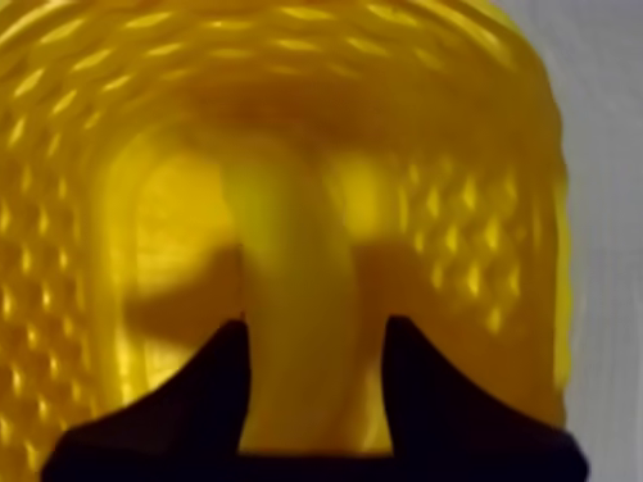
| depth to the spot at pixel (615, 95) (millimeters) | 236 |
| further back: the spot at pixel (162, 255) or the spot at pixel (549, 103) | spot at pixel (549, 103) |
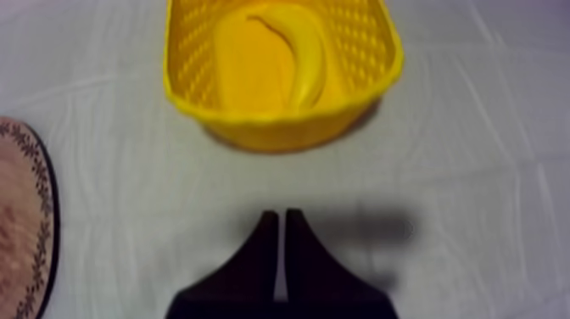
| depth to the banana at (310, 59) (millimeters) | 331 |
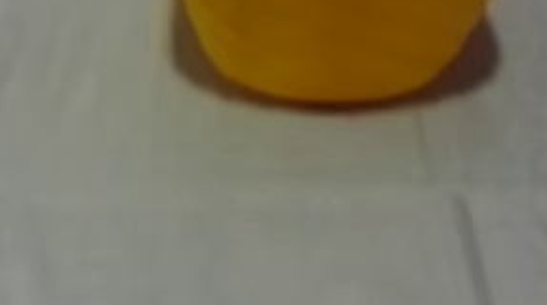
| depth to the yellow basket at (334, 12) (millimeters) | 315 |
